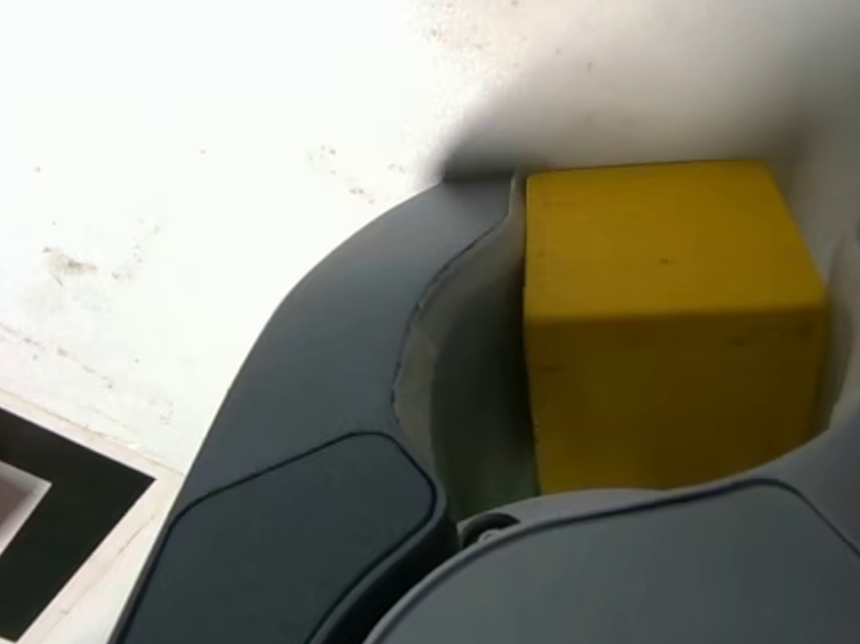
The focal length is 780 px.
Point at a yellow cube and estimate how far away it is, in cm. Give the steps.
Pixel: (671, 325)
Opposite edges: (523, 332), (828, 317)
Size in pixels = √((828 - 523)² + (332 - 317)²) = 305 px
Physical size ≈ 3.9 cm
Distance = focal length × physical size / size in pixels = 780 × 3.9 / 305 = 10.0 cm
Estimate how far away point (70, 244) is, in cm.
14.4
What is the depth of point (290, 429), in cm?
7.7
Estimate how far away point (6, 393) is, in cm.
16.7
